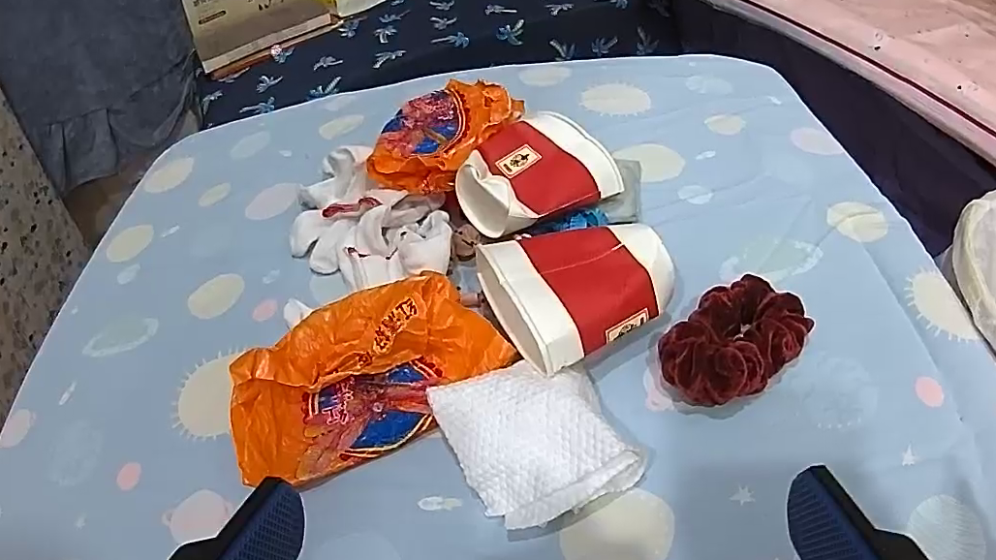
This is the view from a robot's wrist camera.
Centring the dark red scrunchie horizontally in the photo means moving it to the left.
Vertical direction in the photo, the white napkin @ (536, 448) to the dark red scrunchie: up.
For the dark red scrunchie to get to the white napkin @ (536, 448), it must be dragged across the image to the left.
